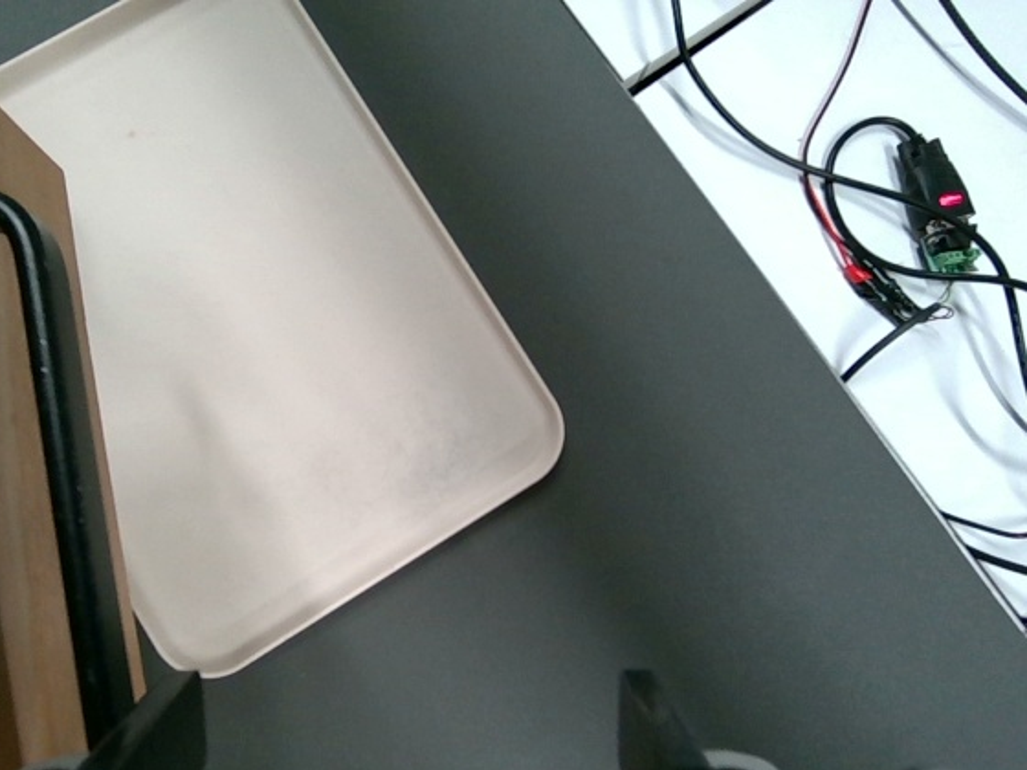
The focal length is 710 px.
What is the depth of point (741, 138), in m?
0.45
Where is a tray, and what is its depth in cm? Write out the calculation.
Location: (320, 395)
Edge pixels: (53, 40), (386, 574)
Size in the image = sqrt((386 - 53)^2 + (574 - 40)^2) = 629 px
Physical size: about 38.6 cm
Depth = focal length * physical size / size in the image = 710 * 38.6 / 629 = 43.6 cm
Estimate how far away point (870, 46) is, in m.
0.46
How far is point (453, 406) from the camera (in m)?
0.43
